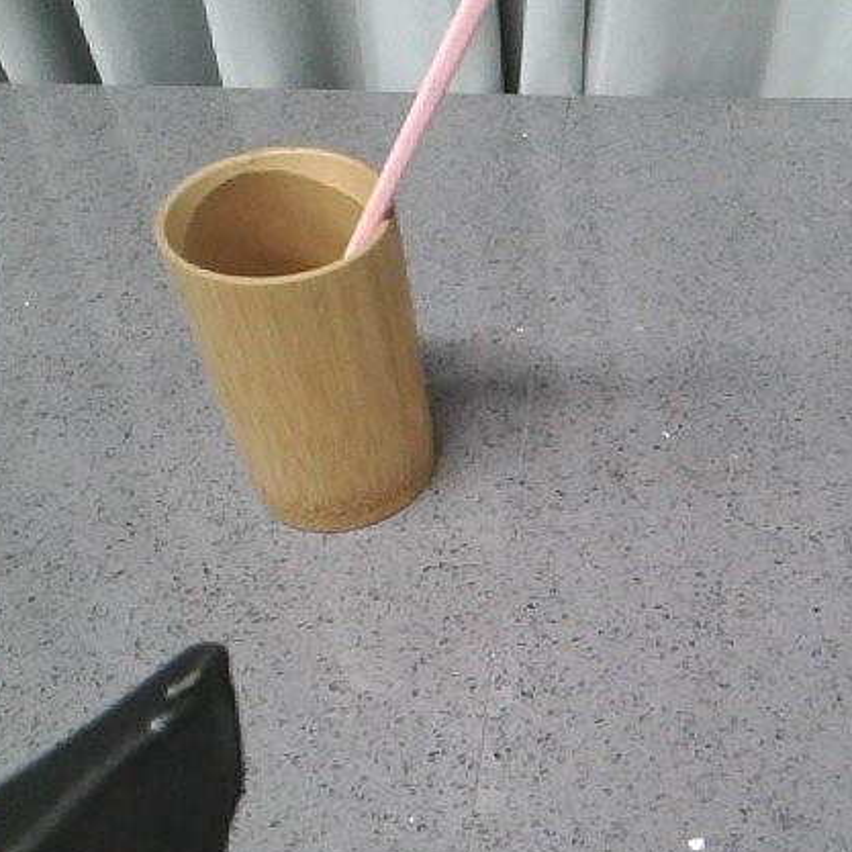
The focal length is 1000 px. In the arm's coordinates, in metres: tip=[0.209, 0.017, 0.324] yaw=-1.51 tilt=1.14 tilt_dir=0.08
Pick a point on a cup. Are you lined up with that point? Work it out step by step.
Cup: at (309, 344)
Where the gripper would land if it went straight down: below the image
Gap right in the image ≈ -0.091 m
Gap up in the image ≈ 0.195 m
Image right, in the arm's axes = (cos(yaw), sin(yaw)) = (cos(-1.51), sin(-1.51)) = (0.061, -0.998)
Image up, in the arm's axes = (-sin(yaw), cos(yaw)) = (0.998, 0.061)
Move = gap right × image right + gap up × image up = -0.091 × (0.061, -0.998) + 0.195 × (0.998, 0.061) = (0.189, 0.103) m
Goal = tip + move = (0.209, 0.017) + (0.189, 0.103) = (0.398, 0.120) m
Distance to move = √(0.189² + 0.103²) = 0.215 m
Lined up (within 0.02 m)? 0.215 ≥ 0.02, so no
